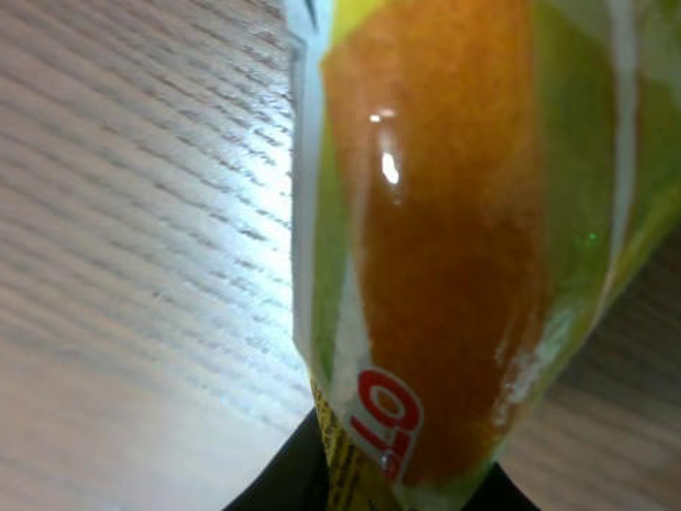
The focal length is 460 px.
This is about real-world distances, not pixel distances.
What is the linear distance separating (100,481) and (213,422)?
0.057m

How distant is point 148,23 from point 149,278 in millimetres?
50

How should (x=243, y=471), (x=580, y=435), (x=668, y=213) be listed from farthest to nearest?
(x=243, y=471), (x=580, y=435), (x=668, y=213)

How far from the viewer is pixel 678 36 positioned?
2.23 inches

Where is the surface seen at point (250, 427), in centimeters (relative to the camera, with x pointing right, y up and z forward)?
(-2.3, -4.4, 12.0)

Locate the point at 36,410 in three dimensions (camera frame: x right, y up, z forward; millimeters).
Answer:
(-83, -43, 134)

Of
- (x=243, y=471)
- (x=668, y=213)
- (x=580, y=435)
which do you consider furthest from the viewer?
(x=243, y=471)

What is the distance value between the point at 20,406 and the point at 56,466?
27 mm

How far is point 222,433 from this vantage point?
0.123 m

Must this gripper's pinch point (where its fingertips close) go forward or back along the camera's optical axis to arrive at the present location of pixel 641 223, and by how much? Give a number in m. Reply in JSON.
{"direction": "back", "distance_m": 0.025}

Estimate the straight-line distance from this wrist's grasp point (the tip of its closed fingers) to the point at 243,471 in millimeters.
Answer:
57

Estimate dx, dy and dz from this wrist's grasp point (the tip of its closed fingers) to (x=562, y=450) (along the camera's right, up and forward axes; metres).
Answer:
(0.044, -0.012, 0.007)

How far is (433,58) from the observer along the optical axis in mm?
61

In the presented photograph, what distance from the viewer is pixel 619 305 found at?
0.262 feet

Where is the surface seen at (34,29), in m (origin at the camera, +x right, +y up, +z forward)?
(-0.048, 0.036, 0.077)

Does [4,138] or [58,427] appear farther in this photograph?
[58,427]

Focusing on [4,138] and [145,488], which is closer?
[4,138]

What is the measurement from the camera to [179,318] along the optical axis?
104 millimetres

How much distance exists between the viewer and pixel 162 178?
0.282ft

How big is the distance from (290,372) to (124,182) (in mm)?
52

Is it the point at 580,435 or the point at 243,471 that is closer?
the point at 580,435

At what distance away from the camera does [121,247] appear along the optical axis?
3.81 inches

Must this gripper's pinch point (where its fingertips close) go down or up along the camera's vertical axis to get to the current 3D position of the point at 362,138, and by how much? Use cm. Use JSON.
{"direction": "up", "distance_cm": 5.1}

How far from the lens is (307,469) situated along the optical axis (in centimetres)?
6.4

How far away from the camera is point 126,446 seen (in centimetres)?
13.5

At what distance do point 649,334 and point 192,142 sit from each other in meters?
0.090
